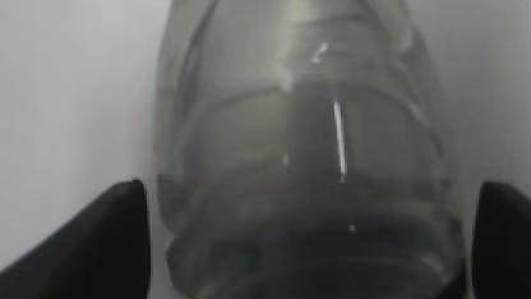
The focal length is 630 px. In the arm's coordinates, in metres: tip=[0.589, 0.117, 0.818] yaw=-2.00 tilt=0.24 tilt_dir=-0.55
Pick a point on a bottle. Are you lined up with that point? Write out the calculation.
Bottle: at (305, 170)
Where the gripper would land: (304, 190)
Offset right in the picture: about 0.000 m
Offset up in the picture: about 0.003 m
Picture right, in the arm's axes = (cos(yaw), sin(yaw)) = (cos(-2.00), sin(-2.00)) = (-0.416, -0.909)
Picture up, in the arm's axes = (-sin(yaw), cos(yaw)) = (0.909, -0.416)
Move = offset right * picture right + offset up * picture up = 0.000 * (-0.416, -0.909) + 0.003 * (0.909, -0.416) = (0.003, -0.001) m
New position = tip + move = (0.589, 0.117) + (0.003, -0.001) = (0.592, 0.116) m
Distance to move = sqrt(0.003^2 + (-0.001)^2) = 0.003 m
Lined up (within 0.02 m)? 0.003 < 0.02, so yes
